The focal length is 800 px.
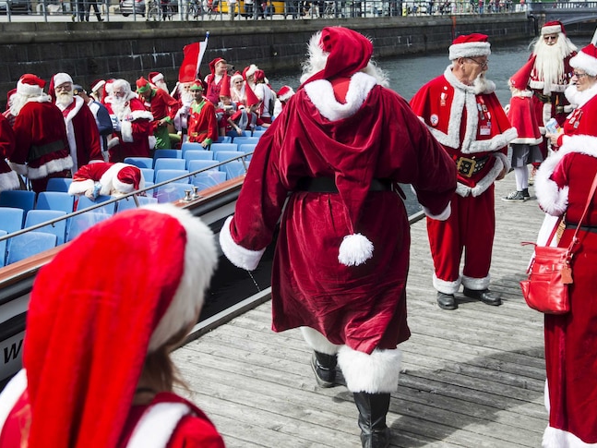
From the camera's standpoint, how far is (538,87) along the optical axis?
315 inches

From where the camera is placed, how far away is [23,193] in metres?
6.99

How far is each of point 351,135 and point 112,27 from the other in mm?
18858

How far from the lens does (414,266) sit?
6.06 meters

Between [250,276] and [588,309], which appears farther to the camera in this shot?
[250,276]

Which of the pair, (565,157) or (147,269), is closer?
(147,269)

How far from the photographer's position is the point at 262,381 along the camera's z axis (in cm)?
417

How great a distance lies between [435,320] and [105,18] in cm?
2026

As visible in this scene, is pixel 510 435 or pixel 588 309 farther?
pixel 510 435

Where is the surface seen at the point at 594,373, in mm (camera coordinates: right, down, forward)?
(1110, 560, 2968)

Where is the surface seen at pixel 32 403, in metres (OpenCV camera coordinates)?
(-0.44, 0.30, 1.35)

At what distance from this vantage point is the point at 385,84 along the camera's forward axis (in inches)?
129

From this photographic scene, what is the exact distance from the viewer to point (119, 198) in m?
5.72

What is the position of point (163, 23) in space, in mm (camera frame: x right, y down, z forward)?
(-3673, -5469, 22185)

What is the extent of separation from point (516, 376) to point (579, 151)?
1.60 meters

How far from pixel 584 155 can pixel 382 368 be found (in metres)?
1.12

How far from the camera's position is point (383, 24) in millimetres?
34117

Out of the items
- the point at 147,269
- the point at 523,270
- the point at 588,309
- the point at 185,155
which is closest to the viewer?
the point at 147,269

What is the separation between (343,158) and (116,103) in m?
7.44

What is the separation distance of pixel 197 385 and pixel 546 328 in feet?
6.06

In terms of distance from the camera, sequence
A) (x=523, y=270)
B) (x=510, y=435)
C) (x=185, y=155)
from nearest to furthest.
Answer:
(x=510, y=435) → (x=523, y=270) → (x=185, y=155)

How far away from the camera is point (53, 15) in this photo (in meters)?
20.2

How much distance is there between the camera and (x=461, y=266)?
5891mm
